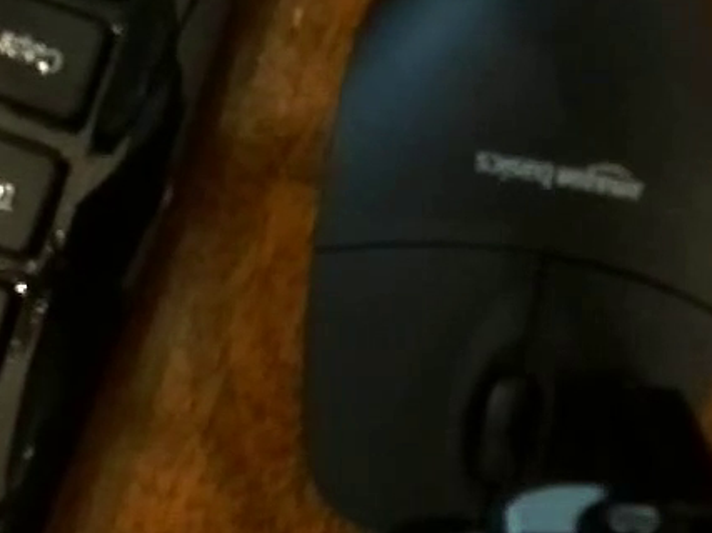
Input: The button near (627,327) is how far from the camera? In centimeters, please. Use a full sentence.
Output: The z-distance from the camera to the button near (627,327) is 16.1 centimeters.
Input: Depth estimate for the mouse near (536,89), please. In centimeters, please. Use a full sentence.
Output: Along the camera's viewing axis, the mouse near (536,89) is 15.8 centimeters out.
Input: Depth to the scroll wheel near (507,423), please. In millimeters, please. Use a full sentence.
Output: Seen from the camera, the scroll wheel near (507,423) lies at a depth of 164 millimeters.
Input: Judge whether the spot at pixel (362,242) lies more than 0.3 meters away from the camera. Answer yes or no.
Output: no
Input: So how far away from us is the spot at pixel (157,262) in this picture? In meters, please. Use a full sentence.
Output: The camera sees the spot at pixel (157,262) at a depth of 0.189 meters.
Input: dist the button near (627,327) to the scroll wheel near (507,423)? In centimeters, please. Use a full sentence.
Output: As the crow flies, the button near (627,327) to the scroll wheel near (507,423) is 2.1 centimeters.
